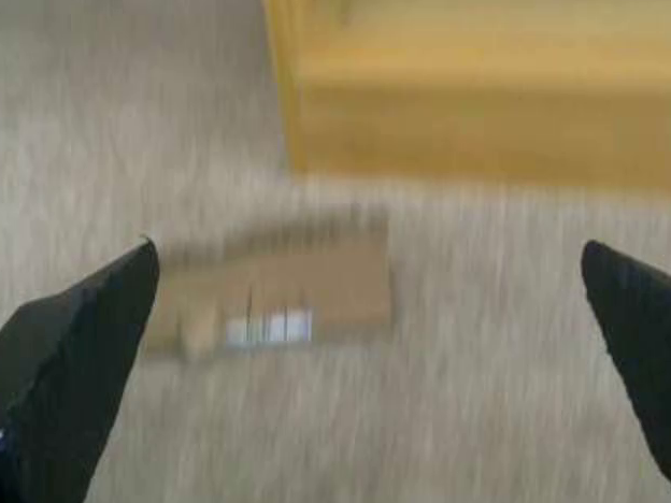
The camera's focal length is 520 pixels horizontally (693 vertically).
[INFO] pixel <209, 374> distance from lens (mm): 408
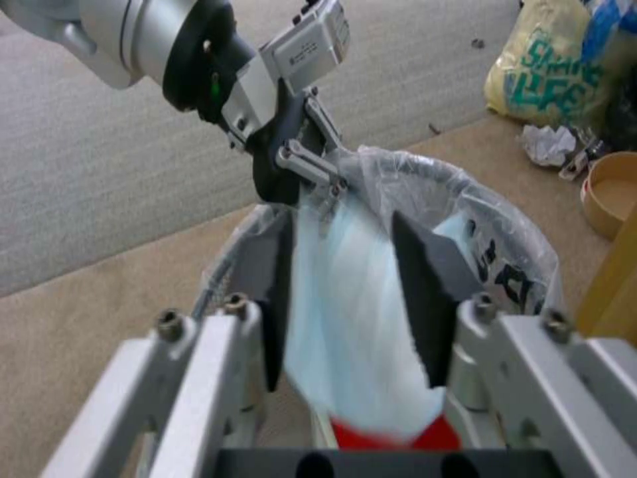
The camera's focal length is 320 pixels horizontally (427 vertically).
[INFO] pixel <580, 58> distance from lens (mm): 748
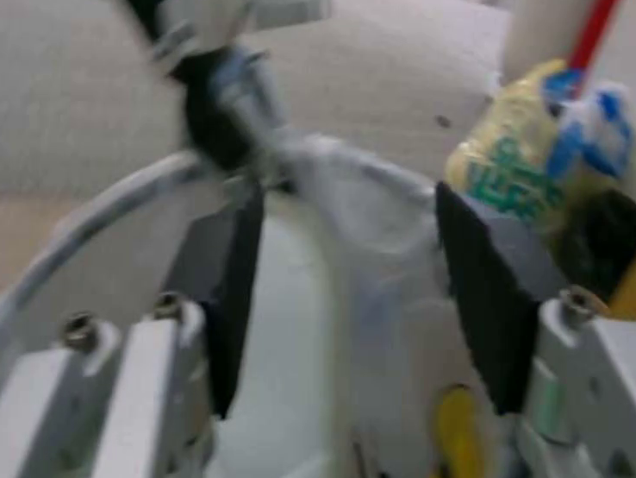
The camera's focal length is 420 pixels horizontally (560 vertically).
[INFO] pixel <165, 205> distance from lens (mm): 226
